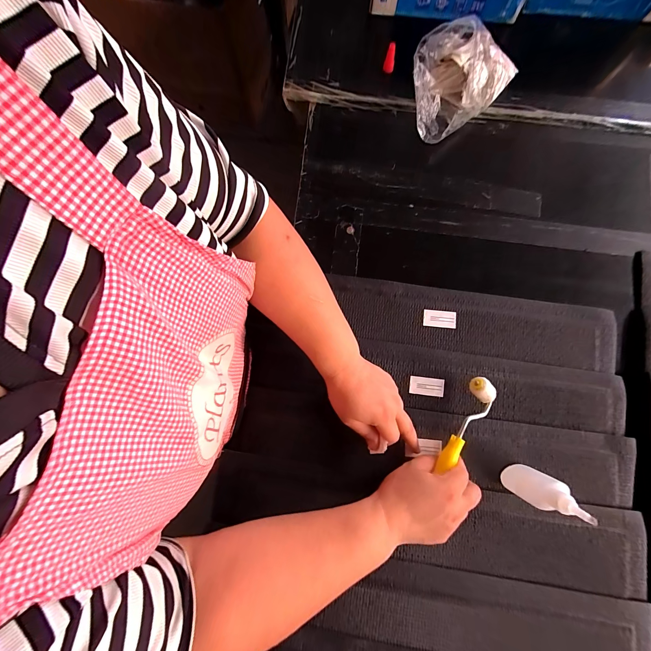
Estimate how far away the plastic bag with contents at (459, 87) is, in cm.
49.6
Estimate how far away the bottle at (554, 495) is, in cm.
35.1
